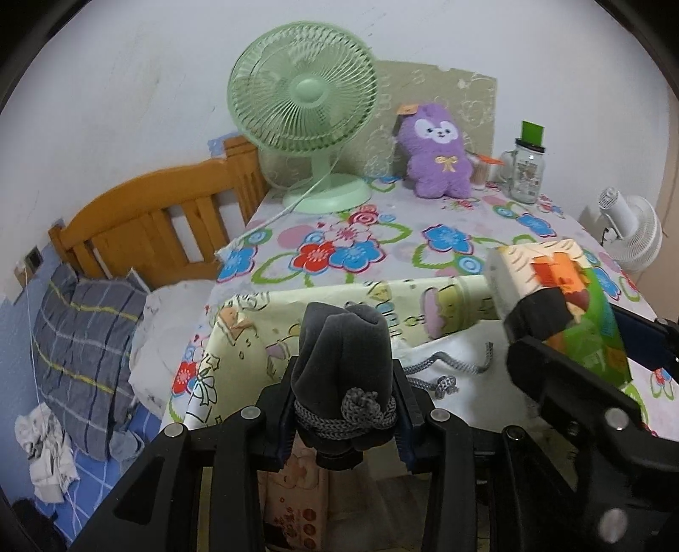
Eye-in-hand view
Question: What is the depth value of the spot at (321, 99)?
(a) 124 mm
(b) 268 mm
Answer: b

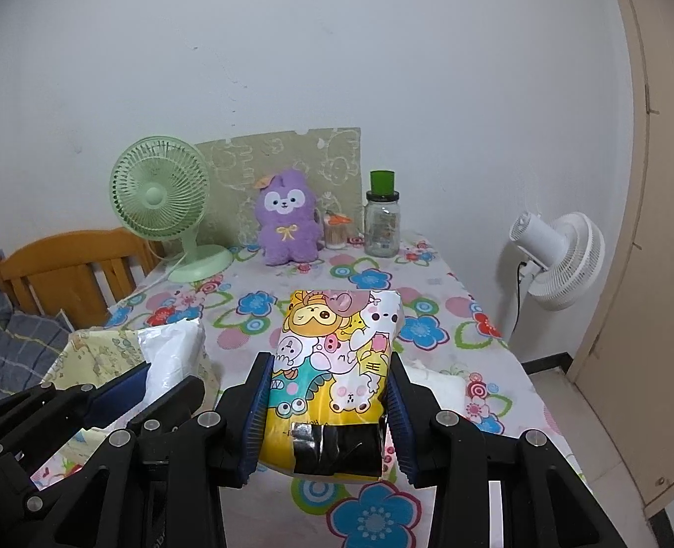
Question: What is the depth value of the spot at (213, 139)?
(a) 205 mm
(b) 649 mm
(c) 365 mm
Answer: b

